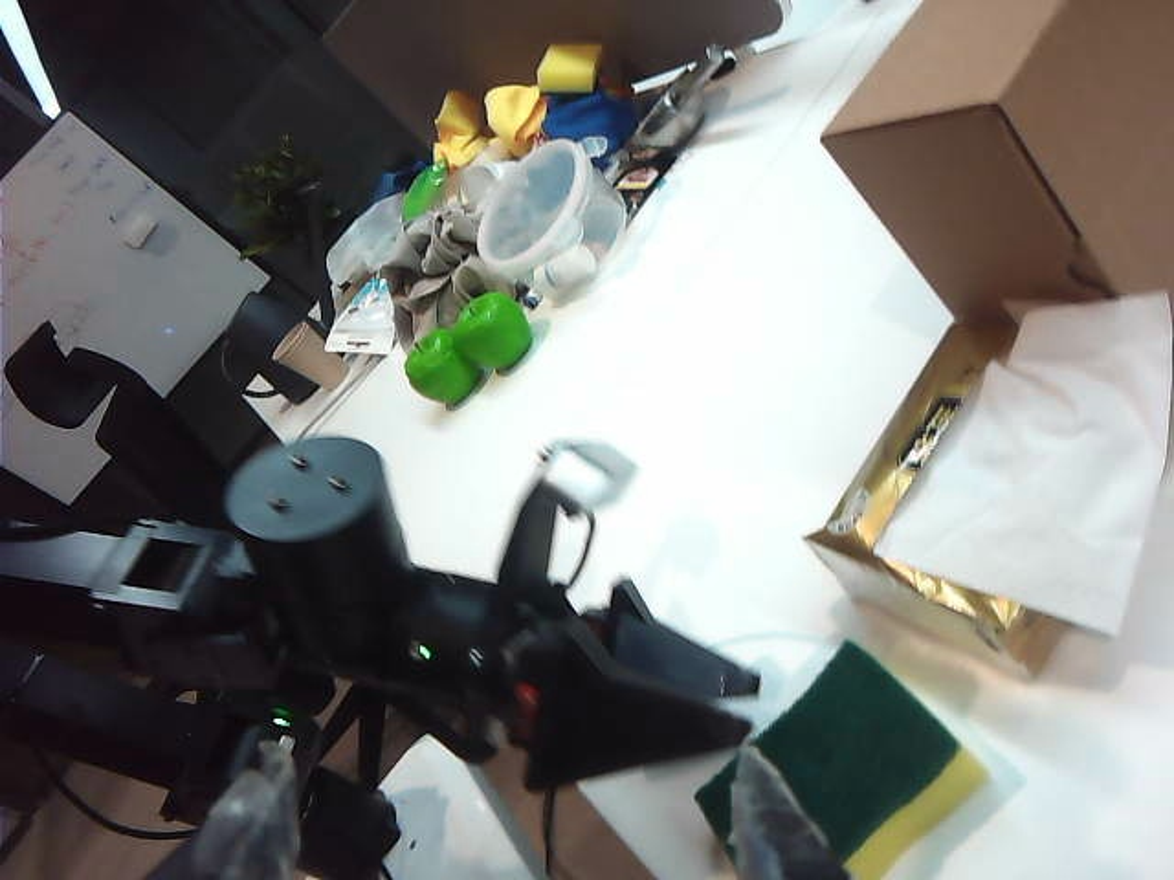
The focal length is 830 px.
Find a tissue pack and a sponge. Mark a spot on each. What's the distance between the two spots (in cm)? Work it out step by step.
Tissue pack: pixel (954, 532), depth ~ 32.8 cm
Sponge: pixel (863, 759), depth ~ 33.4 cm
Difference across the image ~ 9.7 cm
Depth difference = 33.4 - 32.8 = 0.6 cm
Distance = sqrt(difference across the image**2 + depth difference**2) = sqrt(9.7**2 + 0.6**2) = 9.7 cm
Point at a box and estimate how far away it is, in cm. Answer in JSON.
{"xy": [991, 149], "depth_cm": 29.8}
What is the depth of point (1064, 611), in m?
0.30
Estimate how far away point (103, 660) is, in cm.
37.2
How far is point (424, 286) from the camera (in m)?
1.01
